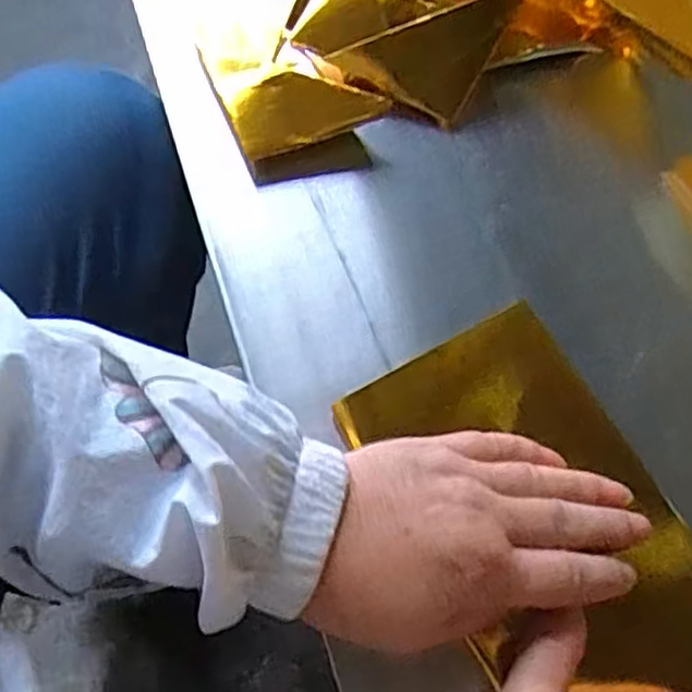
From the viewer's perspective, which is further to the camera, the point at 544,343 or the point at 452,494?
the point at 544,343

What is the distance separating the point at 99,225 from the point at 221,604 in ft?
0.908

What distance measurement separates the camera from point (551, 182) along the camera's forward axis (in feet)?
1.283

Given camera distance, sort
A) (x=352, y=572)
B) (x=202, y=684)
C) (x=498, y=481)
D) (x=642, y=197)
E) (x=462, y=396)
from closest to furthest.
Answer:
(x=352, y=572) < (x=498, y=481) < (x=462, y=396) < (x=642, y=197) < (x=202, y=684)

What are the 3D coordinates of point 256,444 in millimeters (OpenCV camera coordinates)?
(-31, 34, 265)

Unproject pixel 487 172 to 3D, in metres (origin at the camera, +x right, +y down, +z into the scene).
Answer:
(0.073, -0.090, 0.389)

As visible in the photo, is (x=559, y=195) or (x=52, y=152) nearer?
(x=559, y=195)

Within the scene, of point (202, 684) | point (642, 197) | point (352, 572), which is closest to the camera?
point (352, 572)

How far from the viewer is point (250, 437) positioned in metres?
0.265

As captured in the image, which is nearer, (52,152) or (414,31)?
(414,31)

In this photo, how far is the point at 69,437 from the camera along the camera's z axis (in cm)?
24.3

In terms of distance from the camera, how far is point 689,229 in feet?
1.224

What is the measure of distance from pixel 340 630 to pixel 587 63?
12.94 inches

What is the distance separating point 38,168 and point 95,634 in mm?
491

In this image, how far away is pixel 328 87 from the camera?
387mm

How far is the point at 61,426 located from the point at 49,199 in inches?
9.68

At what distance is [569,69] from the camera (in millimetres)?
419

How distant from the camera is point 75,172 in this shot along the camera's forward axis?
1.452 feet

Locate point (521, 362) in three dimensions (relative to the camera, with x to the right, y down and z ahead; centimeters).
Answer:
(8.2, 0.8, 35.0)

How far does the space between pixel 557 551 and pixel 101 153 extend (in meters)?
0.330

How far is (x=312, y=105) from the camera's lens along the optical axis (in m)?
0.384

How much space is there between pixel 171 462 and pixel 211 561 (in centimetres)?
3.6

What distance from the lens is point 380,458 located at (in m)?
0.302
